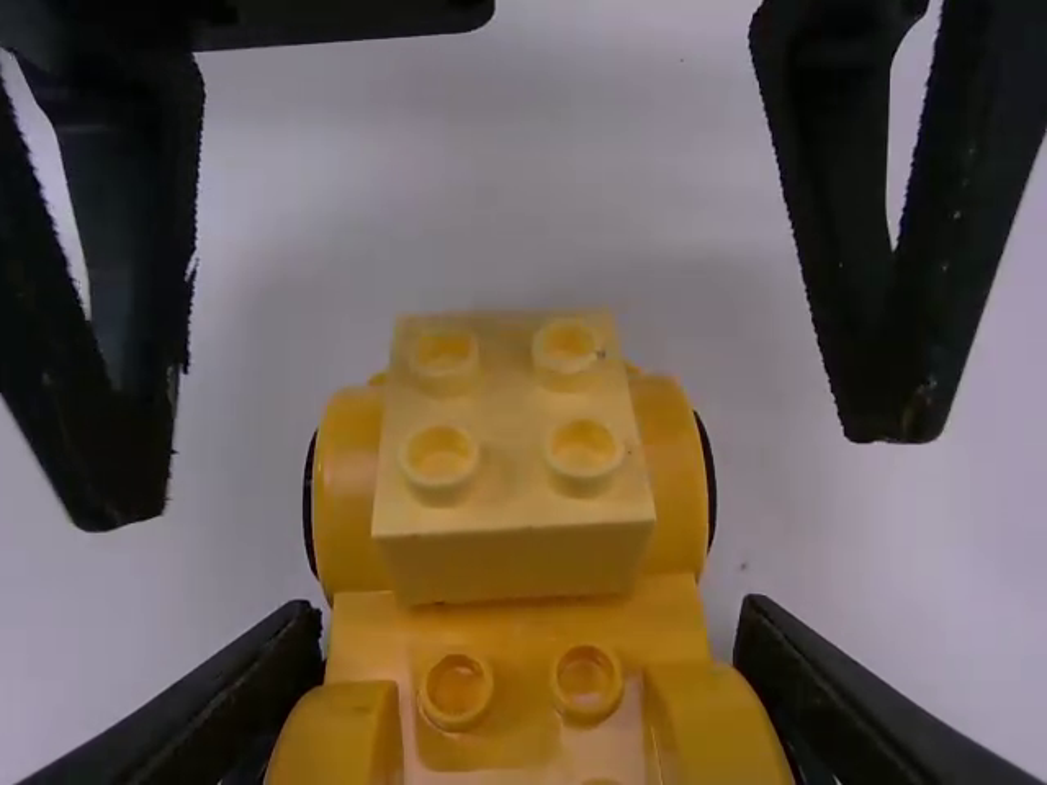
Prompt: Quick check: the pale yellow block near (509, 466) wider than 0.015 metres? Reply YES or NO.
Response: YES

